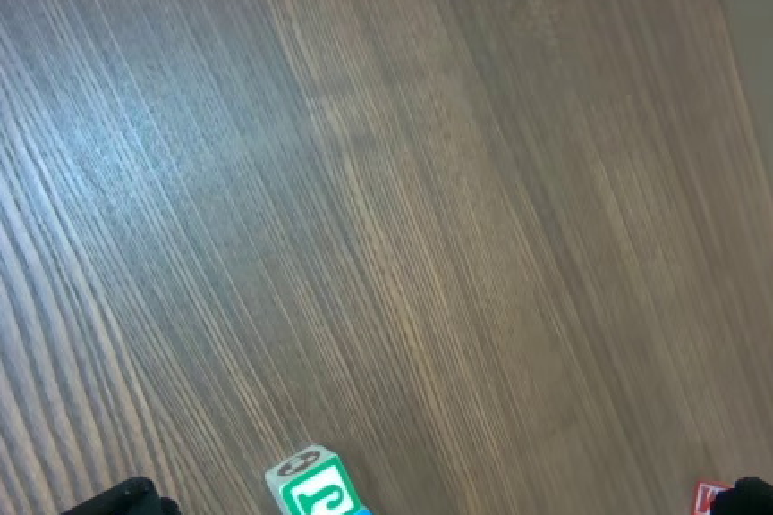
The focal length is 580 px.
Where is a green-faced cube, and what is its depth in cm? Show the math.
Location: (310, 483)
Edge pixels: (281, 511), (346, 474)
Apparent span = √((346 - 281)² + (511 - 474)²) = 75 px
Physical span ≈ 3.2 cm
Depth = focal length × physical span / apparent span = 580 × 3.2 / 75 = 24.7 cm
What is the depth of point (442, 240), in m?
0.332
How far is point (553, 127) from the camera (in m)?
0.378
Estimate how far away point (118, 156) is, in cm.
25.2
